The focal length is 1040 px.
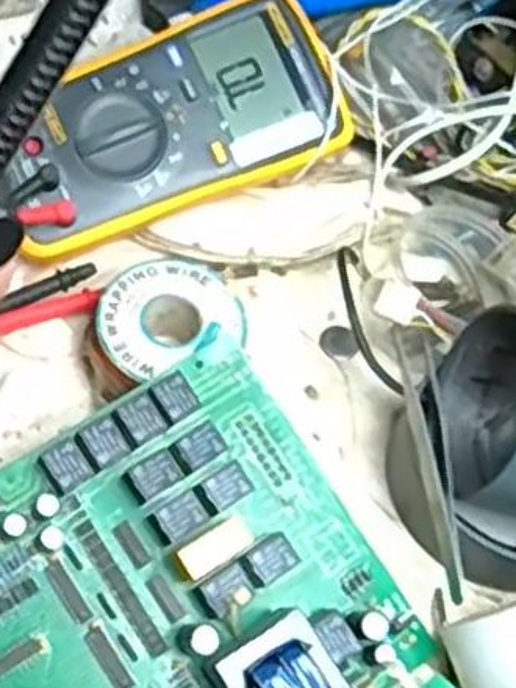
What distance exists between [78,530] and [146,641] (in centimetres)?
5.2

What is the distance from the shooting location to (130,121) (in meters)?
0.498

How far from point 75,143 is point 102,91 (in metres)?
0.029

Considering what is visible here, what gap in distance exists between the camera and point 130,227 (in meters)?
0.503

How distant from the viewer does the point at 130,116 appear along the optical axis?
1.635ft

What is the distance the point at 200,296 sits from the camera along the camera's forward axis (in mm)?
477

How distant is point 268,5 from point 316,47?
0.104 feet

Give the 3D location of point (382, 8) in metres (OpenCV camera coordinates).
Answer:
(0.065, -0.181, 0.583)

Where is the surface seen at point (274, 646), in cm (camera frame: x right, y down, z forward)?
(0.6, 11.4, 39.0)

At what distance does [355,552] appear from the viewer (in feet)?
1.449

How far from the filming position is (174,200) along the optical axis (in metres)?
0.506

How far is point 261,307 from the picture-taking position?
51.8 cm

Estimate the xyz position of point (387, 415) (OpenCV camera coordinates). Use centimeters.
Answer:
(5.9, 3.4, 49.5)

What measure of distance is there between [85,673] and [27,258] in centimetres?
19.5

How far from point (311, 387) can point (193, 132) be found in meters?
0.136

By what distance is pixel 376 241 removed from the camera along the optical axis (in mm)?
526

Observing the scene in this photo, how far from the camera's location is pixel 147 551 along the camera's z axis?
0.418m
